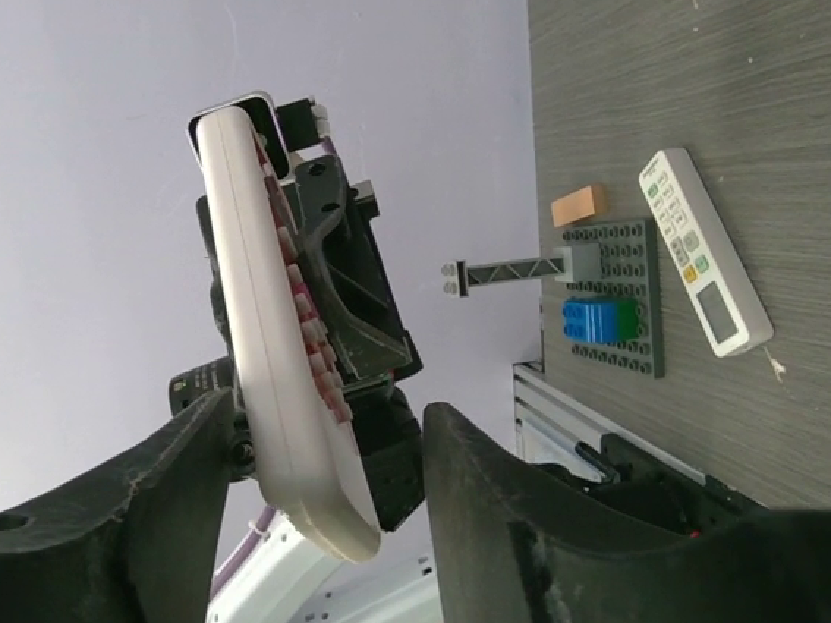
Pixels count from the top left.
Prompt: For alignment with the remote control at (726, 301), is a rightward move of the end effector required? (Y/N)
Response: Y

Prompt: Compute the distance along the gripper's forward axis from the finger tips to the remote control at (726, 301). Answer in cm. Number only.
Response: 19.4

